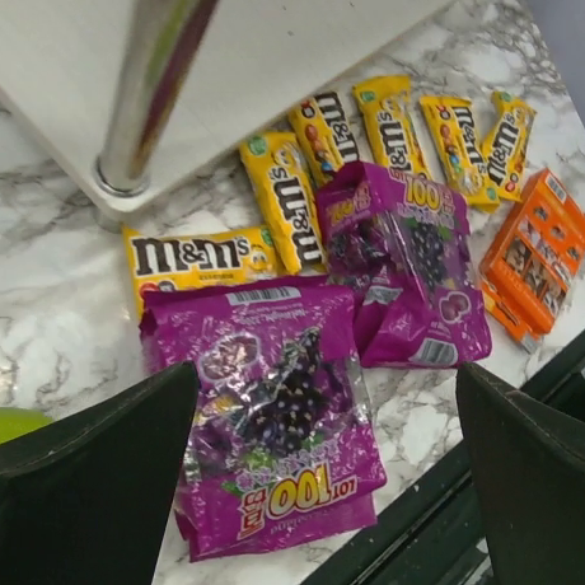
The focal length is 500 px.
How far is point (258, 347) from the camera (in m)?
0.298
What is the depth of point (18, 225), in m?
0.309
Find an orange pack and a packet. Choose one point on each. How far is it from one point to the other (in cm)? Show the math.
Orange pack: pixel (529, 266), depth ≈ 51.7 cm
Packet: pixel (270, 155), depth ≈ 38.0 cm
Offset across the image ≈ 26.0 cm
Depth offset = 51.7 - 38.0 = 13.7 cm
Straight-line distance = √(offset across the image² + depth offset²) = √(26.0² + 13.7²) = 29.4 cm
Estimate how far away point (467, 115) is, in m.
0.515
